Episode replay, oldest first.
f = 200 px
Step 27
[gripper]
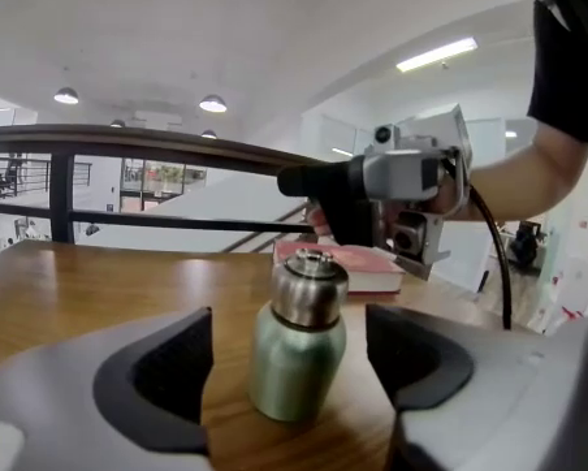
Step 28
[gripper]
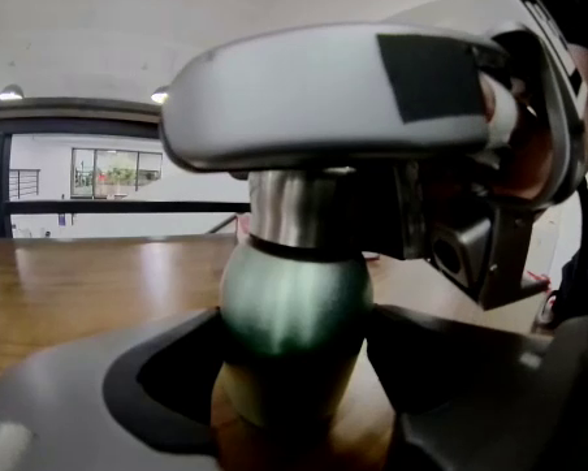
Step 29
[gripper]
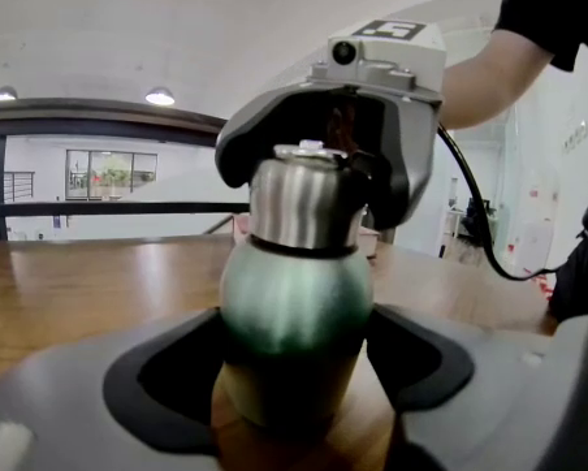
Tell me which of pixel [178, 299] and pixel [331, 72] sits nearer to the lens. pixel [331, 72]
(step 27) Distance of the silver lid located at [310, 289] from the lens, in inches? ~4 in
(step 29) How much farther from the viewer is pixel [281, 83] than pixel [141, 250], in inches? ~67 in
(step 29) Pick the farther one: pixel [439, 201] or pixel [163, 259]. pixel [439, 201]
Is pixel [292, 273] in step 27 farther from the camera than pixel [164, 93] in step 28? no
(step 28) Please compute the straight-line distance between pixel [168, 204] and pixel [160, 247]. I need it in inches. ~7 in
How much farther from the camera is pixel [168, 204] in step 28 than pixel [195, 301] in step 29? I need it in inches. 10 in
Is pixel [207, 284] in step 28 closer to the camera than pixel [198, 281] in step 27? yes
